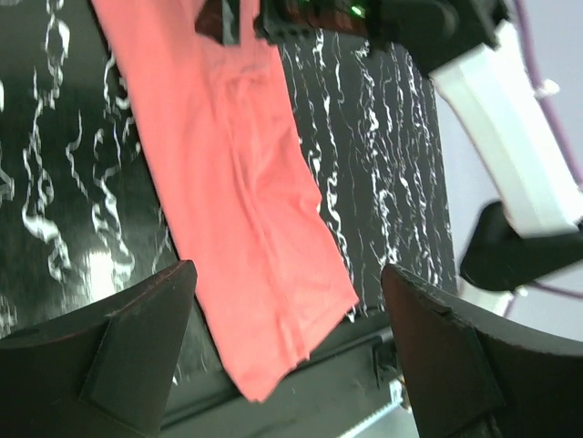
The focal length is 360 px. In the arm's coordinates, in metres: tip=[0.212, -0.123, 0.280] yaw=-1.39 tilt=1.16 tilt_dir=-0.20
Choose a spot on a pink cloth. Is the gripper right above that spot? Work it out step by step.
Pink cloth: at (238, 191)
Going straight down, the gripper lands at: (111, 270)
Offset right in the picture ≈ 0.136 m
Offset up in the picture ≈ 0.101 m
Picture right, in the arm's axes = (cos(yaw), sin(yaw)) = (cos(-1.39), sin(-1.39)) = (0.180, -0.984)
Picture up, in the arm's axes = (-sin(yaw), cos(yaw)) = (0.984, 0.180)
Move = offset right × picture right + offset up × picture up = 0.136 × (0.180, -0.984) + 0.101 × (0.984, 0.180) = (0.124, -0.116) m
Target = tip + move = (0.212, -0.123) + (0.124, -0.116) = (0.336, -0.239) m
Distance to move = √(0.124² + (-0.116)²) = 0.170 m
Lined up (within 0.02 m)? 0.170 ≥ 0.02, so no
